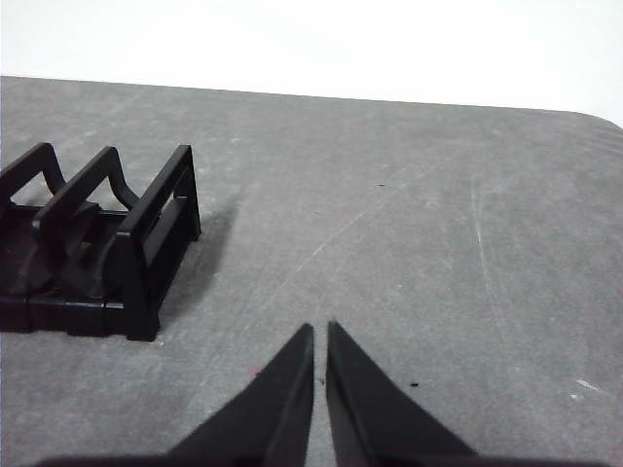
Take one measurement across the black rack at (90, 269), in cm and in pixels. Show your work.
Real size ~ 12.5 cm
Edge pixels: (98, 335), (100, 151)
Size in pixels = sqrt((100 - 98)**2 + (335 - 151)**2) = 184 px
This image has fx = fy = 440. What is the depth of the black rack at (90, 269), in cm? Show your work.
Distance = focal length * real size / size in pixels = 440 * 12.5 / 184 = 29.9 cm
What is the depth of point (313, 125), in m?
0.595
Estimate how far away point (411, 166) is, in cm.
50.1
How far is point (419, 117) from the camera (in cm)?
64.9
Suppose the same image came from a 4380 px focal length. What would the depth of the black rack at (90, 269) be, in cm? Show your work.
Distance = focal length * real size / size in pixels = 4380 * 12.5 / 184 = 297.6 cm
